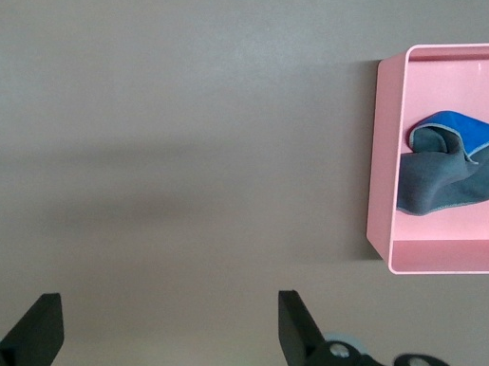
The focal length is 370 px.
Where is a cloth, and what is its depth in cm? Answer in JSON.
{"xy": [450, 171], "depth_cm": 54.7}
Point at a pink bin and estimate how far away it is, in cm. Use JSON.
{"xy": [424, 81], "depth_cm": 57.3}
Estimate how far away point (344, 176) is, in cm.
60.8
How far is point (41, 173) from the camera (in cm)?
62.7
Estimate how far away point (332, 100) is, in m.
0.585
